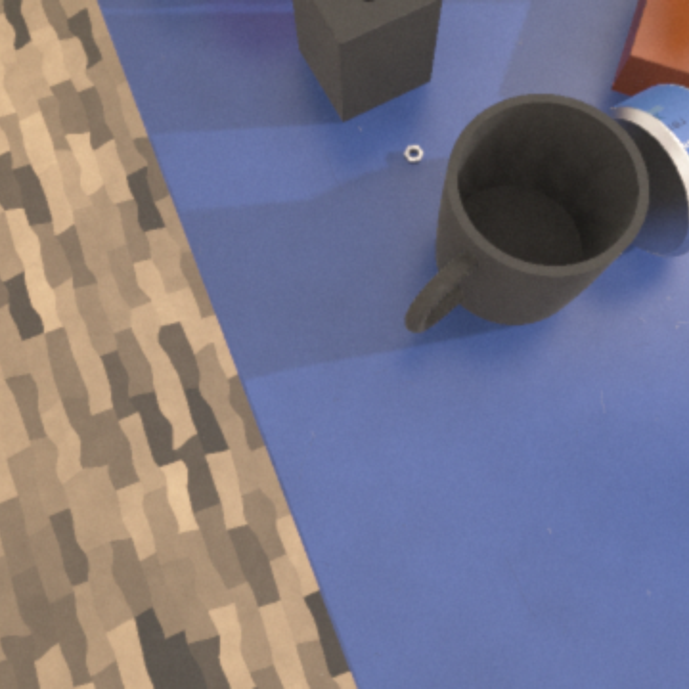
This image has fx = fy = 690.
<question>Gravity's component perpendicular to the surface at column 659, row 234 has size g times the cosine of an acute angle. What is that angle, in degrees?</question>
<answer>90 deg</answer>
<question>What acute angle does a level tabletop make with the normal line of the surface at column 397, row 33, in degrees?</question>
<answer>0 deg</answer>
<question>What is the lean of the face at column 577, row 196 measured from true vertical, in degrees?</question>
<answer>3 deg</answer>
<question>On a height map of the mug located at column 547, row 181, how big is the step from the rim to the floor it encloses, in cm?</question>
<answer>8 cm</answer>
